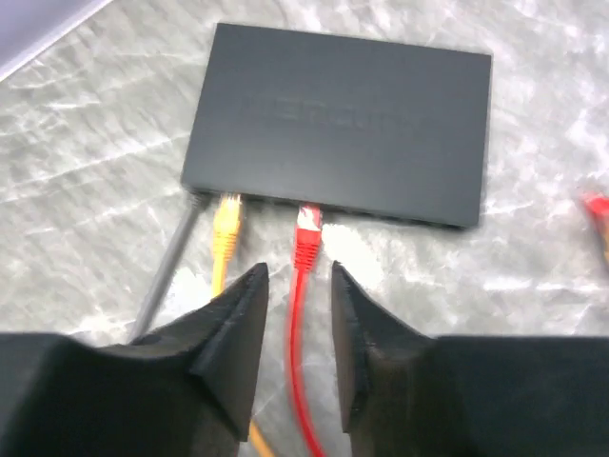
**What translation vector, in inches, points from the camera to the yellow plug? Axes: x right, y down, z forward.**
-1.9, 0.0, 8.1

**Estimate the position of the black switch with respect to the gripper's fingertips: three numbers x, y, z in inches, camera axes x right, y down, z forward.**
0.9, -3.0, 2.5

